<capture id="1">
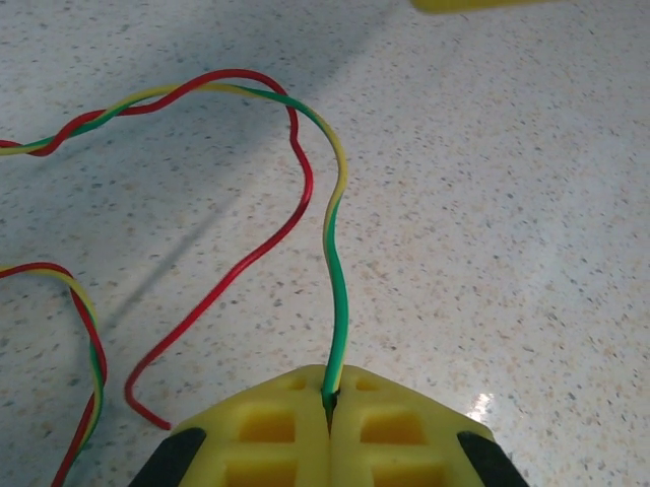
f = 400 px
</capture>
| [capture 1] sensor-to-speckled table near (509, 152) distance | 10 inches |
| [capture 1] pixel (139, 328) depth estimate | 7 inches |
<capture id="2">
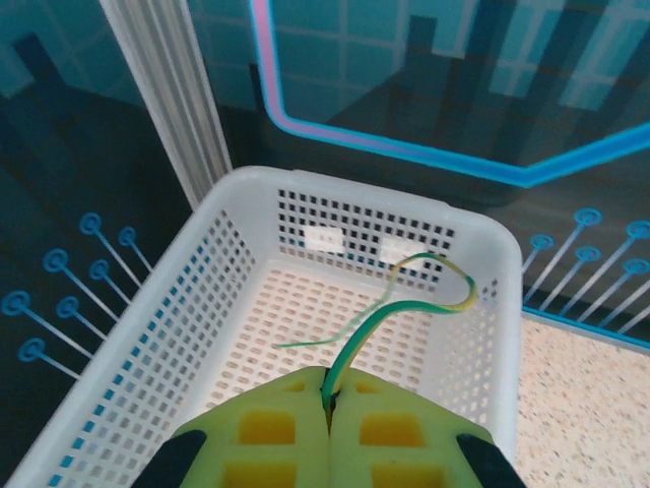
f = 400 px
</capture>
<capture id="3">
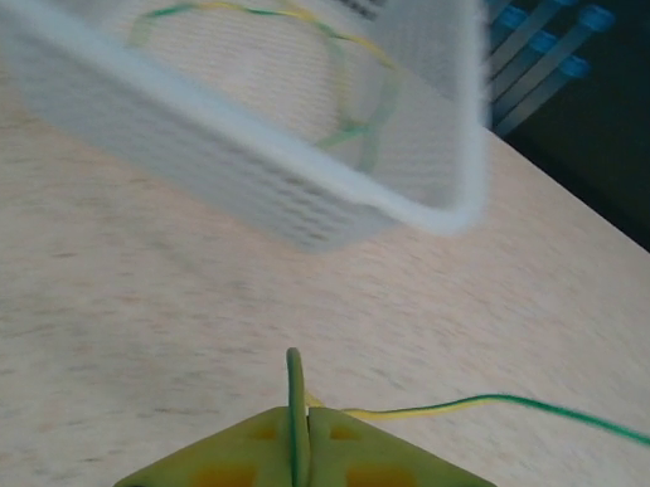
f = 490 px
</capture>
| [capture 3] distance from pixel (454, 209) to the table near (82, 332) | 7 inches |
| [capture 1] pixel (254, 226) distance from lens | 8 inches |
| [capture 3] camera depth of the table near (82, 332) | 9 inches |
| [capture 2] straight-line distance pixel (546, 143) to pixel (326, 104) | 6 inches |
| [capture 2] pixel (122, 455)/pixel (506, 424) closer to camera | Pixel (506, 424) |
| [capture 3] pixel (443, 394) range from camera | 12 inches |
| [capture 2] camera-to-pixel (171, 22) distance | 11 inches |
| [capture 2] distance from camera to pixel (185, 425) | 3 inches |
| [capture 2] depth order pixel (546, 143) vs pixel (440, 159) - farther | Pixel (440, 159) |
